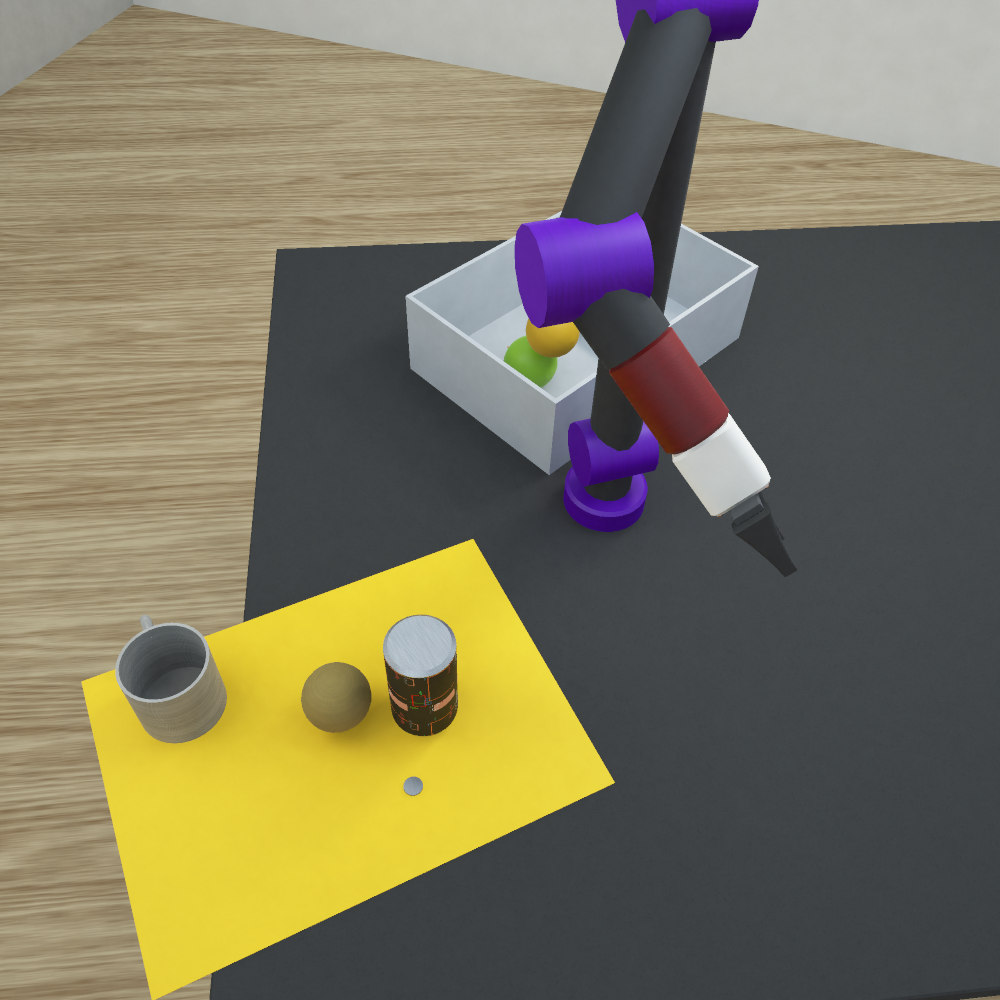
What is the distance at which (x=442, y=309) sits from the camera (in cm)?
122.6

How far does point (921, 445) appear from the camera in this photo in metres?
1.188

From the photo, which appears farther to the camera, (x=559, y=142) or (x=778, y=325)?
(x=559, y=142)

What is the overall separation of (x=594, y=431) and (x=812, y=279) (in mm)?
600

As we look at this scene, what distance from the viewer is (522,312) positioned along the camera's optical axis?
133.7 cm

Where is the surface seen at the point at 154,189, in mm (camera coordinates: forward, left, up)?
(3131, 1151, 1034)

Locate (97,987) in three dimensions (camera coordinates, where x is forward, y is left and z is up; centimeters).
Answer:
(158.0, 67.7, -81.9)

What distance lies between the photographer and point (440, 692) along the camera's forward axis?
857 mm

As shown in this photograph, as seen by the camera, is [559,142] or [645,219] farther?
[559,142]

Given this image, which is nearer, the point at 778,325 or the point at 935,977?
the point at 935,977

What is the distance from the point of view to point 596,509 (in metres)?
1.063

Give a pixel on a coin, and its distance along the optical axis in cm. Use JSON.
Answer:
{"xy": [413, 786], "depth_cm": 88.2}

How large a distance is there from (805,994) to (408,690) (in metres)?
0.416

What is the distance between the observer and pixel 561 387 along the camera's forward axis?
1.238m

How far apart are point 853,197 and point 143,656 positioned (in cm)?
299.9

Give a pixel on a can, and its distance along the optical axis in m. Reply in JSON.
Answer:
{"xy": [421, 674], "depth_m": 0.825}

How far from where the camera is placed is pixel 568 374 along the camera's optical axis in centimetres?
125.5

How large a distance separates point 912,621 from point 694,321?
1.448ft

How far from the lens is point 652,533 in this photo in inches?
42.79
